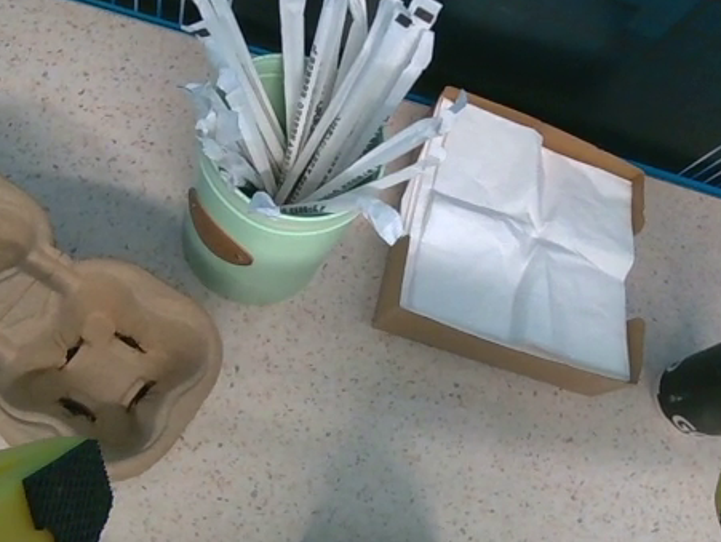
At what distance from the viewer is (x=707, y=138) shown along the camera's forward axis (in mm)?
606

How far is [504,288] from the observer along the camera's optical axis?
48.6cm

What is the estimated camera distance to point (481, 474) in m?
0.475

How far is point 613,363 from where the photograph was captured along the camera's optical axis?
0.488m

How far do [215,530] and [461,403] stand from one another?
199mm

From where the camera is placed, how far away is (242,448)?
1.413ft

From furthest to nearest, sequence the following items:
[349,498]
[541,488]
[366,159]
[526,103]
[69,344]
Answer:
[526,103]
[541,488]
[349,498]
[69,344]
[366,159]

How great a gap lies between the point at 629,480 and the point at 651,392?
8.4 cm

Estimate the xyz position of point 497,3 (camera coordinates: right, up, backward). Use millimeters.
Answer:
(110, 213, -481)

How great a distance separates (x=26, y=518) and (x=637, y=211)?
1.836 feet

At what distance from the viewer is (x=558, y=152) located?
1.813 feet

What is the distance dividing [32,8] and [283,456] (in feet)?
1.287

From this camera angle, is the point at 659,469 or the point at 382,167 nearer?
the point at 382,167

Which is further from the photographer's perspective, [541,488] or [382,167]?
[541,488]

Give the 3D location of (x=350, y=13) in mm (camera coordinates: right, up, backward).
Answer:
(-5, 142, -337)

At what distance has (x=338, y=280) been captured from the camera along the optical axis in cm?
49.2

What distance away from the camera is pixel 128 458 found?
0.327 metres
